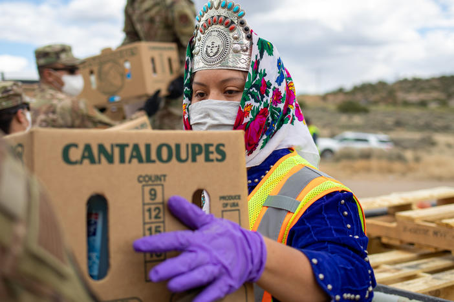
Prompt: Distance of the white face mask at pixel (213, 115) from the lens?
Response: about 176 centimetres

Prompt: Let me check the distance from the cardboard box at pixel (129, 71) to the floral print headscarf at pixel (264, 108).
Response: about 130 centimetres

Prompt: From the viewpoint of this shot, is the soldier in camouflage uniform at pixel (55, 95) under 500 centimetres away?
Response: yep

